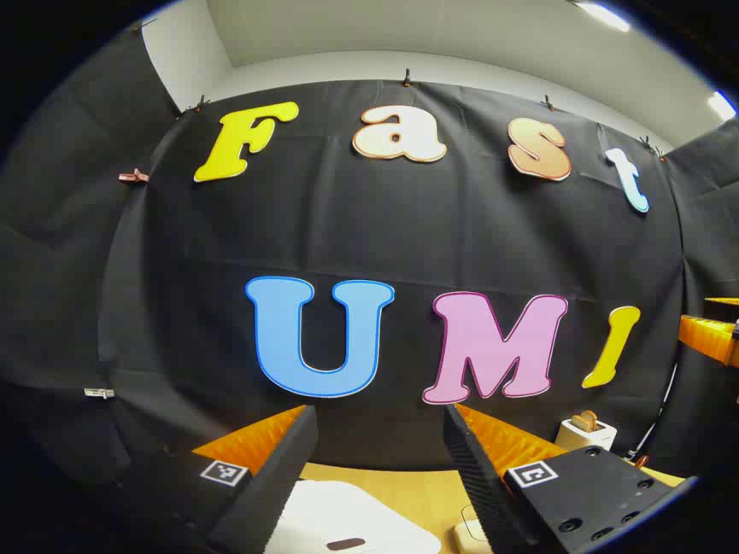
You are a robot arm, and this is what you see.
<question>Is the point at (467, 90) further away from the camera than the point at (608, 346)?</question>
<answer>yes</answer>
<question>how far apart the point at (467, 90) and the point at (608, 346)
A rough figure will do.</question>
<answer>Roughly 1.02 m.</answer>
<question>Kindly provide the distance between the point at (396, 166) and the point at (222, 309). A rough figure will do.</question>
<answer>About 0.59 m apart.</answer>
<question>Are the camera and the point at (196, 390) separated by more than 1 m?</question>
<answer>no</answer>
